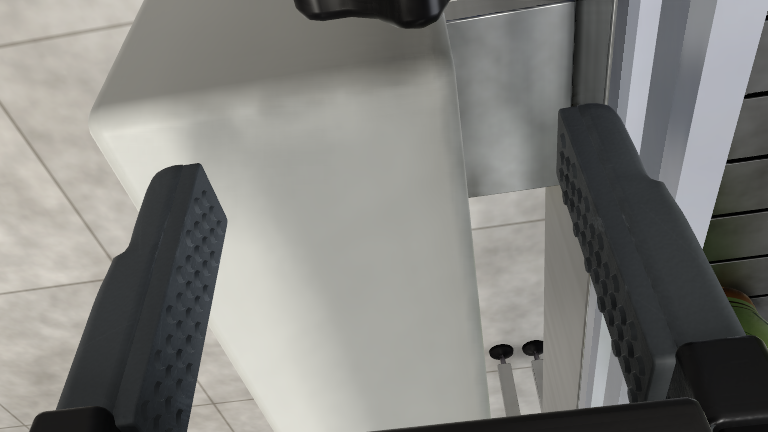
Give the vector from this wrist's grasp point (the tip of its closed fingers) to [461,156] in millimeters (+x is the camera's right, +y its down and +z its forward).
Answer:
(20, -6, 37)

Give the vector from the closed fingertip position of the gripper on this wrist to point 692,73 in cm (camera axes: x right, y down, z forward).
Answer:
(5.2, -1.4, -2.1)

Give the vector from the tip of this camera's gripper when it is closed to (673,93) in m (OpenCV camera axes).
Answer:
(0.052, -0.012, -0.015)

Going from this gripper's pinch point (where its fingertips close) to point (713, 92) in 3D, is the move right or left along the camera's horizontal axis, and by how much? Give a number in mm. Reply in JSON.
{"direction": "right", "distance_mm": 56}

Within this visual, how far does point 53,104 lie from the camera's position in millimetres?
1168

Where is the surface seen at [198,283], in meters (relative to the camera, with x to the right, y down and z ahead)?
(-0.033, 0.012, 0.117)

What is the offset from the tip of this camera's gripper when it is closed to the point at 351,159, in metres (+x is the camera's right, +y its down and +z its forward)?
(-0.008, -0.004, 0.033)

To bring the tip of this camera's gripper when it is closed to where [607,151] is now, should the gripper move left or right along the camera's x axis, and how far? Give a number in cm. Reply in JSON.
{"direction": "right", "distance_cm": 3.8}

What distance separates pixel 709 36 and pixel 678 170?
0.095 feet

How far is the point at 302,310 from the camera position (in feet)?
0.676

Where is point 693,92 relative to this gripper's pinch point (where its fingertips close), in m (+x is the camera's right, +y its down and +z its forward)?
(0.053, -0.011, -0.019)

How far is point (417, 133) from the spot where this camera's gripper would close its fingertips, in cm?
3.1

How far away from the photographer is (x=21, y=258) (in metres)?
1.455

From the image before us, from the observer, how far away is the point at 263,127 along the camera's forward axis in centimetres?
15.5

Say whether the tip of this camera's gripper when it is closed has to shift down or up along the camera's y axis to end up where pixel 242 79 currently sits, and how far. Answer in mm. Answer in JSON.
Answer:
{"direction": "up", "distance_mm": 22}

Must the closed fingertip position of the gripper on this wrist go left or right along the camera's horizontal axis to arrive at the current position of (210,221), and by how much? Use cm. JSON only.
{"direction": "left", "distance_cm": 3.3}

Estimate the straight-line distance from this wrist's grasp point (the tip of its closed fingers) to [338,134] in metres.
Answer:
0.031

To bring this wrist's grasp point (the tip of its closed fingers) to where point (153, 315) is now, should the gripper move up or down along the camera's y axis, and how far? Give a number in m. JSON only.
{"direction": "down", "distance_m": 0.025}
